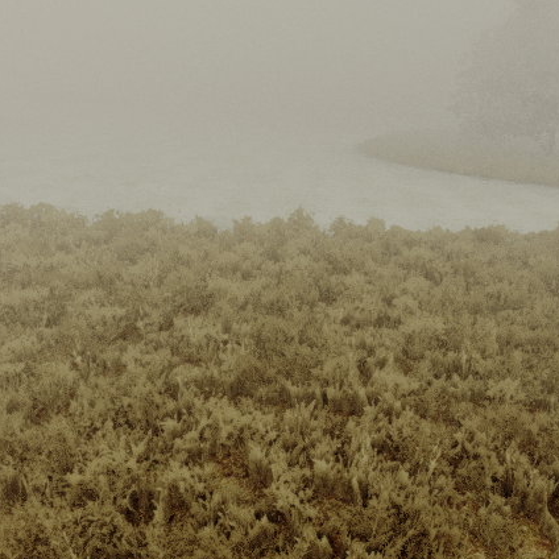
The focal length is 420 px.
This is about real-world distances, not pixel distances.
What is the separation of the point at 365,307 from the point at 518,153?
32.3 meters

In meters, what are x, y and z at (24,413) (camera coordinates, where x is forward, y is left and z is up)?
(4.54, 2.44, -1.29)

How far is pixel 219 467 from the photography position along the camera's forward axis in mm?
4490

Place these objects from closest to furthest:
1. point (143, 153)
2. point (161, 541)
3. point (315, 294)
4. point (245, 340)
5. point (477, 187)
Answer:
point (161, 541) → point (245, 340) → point (315, 294) → point (477, 187) → point (143, 153)

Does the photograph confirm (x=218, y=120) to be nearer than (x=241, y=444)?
No

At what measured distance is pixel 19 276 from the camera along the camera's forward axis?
798 centimetres

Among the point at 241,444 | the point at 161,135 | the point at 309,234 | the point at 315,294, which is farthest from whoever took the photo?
the point at 161,135

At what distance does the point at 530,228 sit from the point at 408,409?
12011 mm

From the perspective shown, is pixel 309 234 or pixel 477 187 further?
pixel 477 187

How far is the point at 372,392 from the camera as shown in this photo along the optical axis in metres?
5.15

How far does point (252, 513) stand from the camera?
3519 millimetres

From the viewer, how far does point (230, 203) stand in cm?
1578

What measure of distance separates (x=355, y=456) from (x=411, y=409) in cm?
111

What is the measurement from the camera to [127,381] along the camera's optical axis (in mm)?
4983

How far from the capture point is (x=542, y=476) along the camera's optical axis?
3.71 meters

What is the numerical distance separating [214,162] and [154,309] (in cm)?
1867

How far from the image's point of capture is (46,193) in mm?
15981

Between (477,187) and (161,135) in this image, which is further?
(161,135)

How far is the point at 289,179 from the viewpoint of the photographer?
20.4 metres

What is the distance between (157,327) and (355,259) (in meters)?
3.97

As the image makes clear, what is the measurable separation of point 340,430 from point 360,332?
5.92ft

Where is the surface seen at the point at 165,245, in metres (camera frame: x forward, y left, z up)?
(9.46, 2.38, 0.74)

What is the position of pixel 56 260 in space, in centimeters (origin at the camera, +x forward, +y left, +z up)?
(825, 397, 37)
